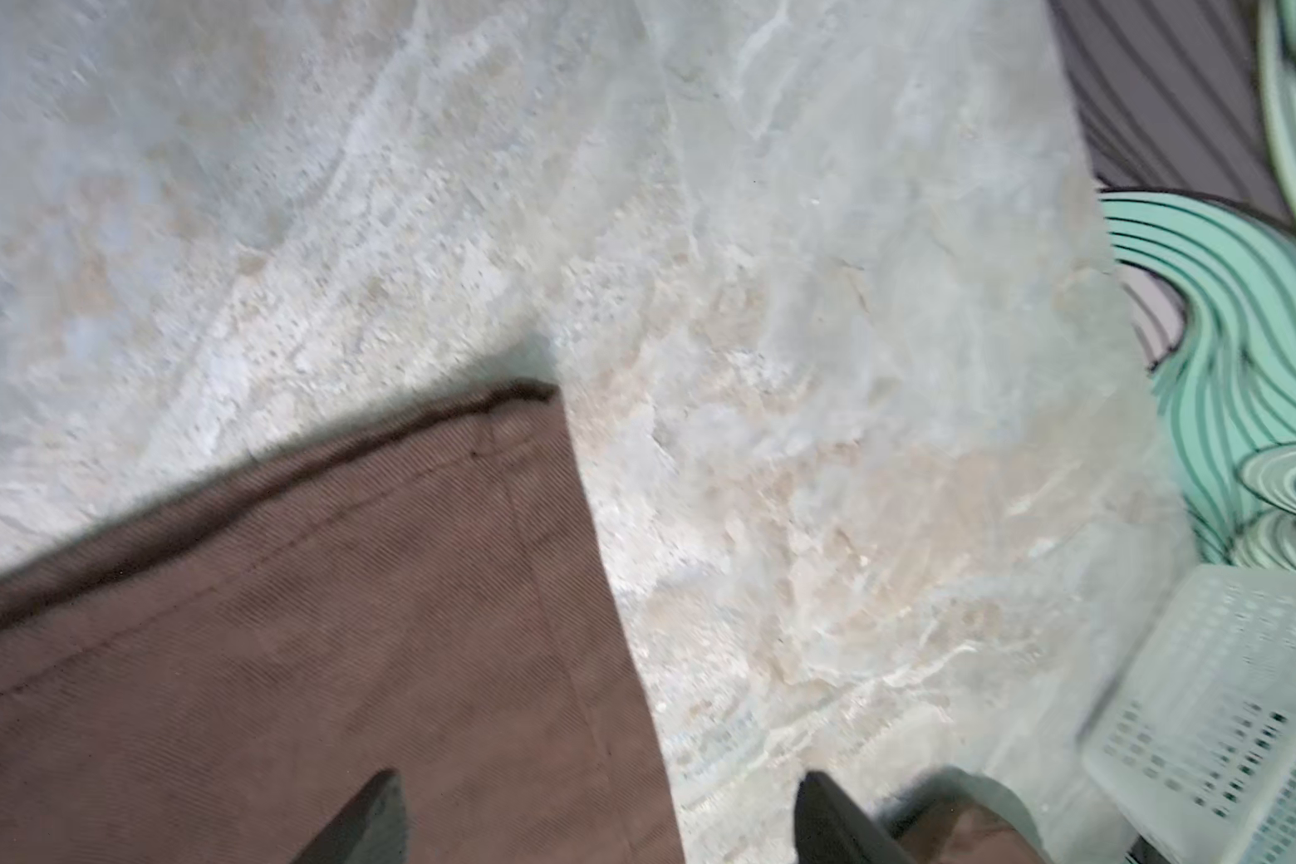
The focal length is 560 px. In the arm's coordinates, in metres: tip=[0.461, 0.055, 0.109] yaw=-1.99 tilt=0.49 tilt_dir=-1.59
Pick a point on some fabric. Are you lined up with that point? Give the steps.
Fabric: pixel (88, 751)
Going straight down, the gripper lands at: (458, 565)
Gap right in the image ≈ -0.098 m
Gap up in the image ≈ -0.028 m
Image right, in the arm's axes = (cos(yaw), sin(yaw)) = (cos(-1.99), sin(-1.99)) = (-0.407, -0.913)
Image up, in the arm's axes = (-sin(yaw), cos(yaw)) = (0.913, -0.407)
Move = gap right × image right + gap up × image up = -0.098 × (-0.407, -0.913) + (-0.028) × (0.913, -0.407) = (0.014, 0.101) m
Goal = tip + move = (0.461, 0.055) + (0.014, 0.101) = (0.475, 0.156) m
Distance to move = √(0.014² + 0.101²) = 0.102 m
Lined up (within 0.02 m)? 0.102 ≥ 0.02, so no
